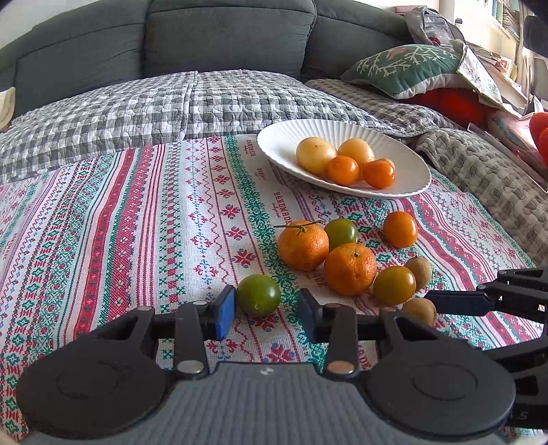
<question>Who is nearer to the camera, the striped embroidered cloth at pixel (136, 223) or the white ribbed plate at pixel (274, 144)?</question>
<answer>The striped embroidered cloth.</answer>
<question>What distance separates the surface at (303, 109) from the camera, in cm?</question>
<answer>38.6 cm.</answer>
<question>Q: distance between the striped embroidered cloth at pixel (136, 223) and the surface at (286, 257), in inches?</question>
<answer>5.4 in.</answer>
